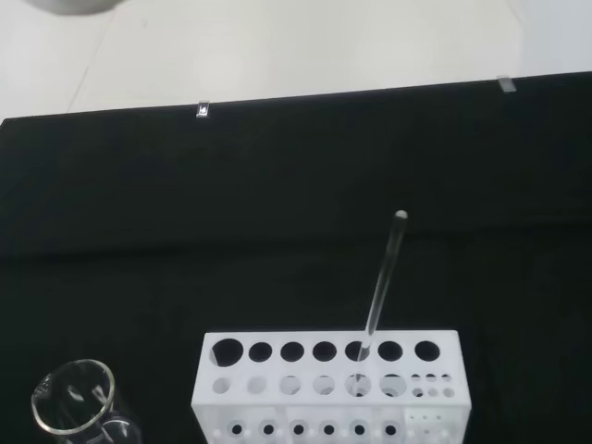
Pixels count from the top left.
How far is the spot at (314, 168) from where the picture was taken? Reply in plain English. That's 80.6 cm.
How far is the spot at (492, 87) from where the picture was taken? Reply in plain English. That's 91.4 cm.
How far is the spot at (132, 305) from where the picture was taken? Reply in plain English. That's 65.7 cm.
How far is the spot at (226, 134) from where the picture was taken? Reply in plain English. That's 88.2 cm.
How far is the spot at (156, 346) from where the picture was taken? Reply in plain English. That's 61.4 cm.
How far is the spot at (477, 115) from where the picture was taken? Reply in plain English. That's 86.4 cm.
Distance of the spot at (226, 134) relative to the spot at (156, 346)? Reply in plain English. Just about 38.4 cm.
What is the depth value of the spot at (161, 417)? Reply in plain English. I'd estimate 55.6 cm.
